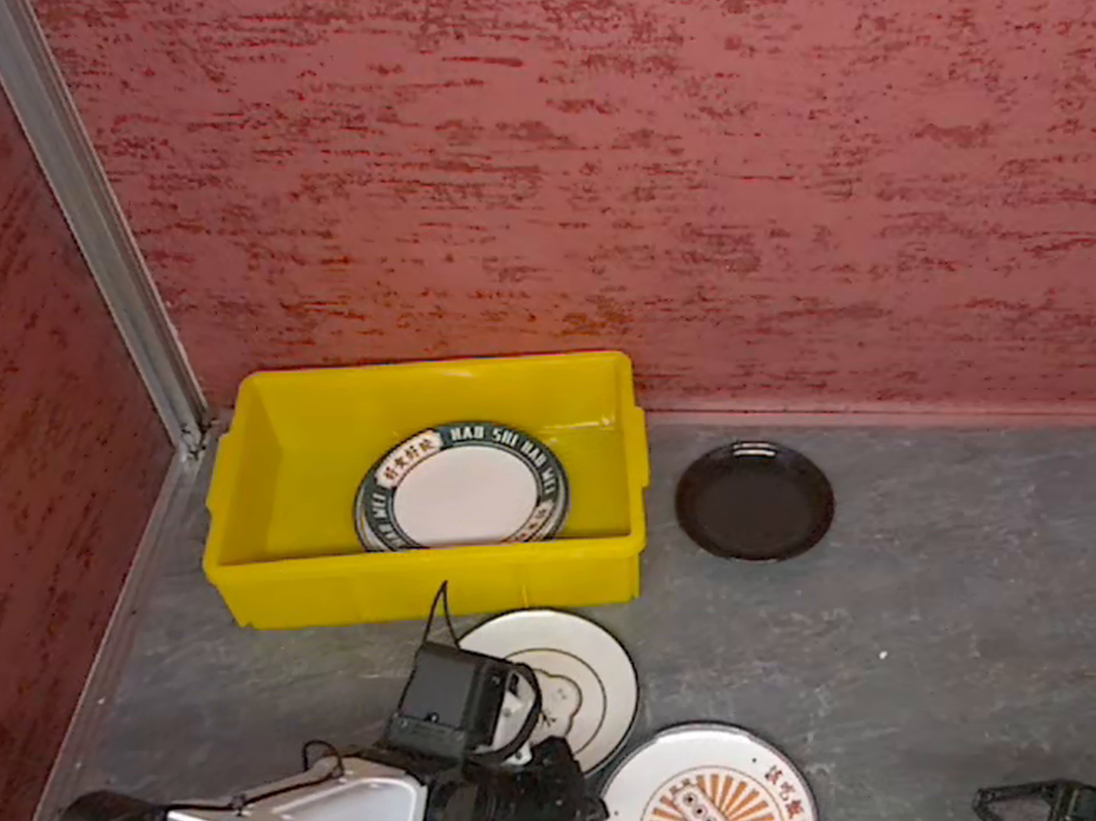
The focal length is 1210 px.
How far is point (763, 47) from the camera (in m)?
0.97
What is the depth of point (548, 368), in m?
1.19
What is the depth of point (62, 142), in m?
1.01
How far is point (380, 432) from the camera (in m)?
1.19
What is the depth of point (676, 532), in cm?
115.2
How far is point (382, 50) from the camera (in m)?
0.97
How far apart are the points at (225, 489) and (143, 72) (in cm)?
34.7
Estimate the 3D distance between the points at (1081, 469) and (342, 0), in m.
0.80
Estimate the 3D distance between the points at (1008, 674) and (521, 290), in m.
0.58
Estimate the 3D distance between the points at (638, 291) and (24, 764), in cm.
66.8
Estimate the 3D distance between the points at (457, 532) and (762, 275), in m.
0.37
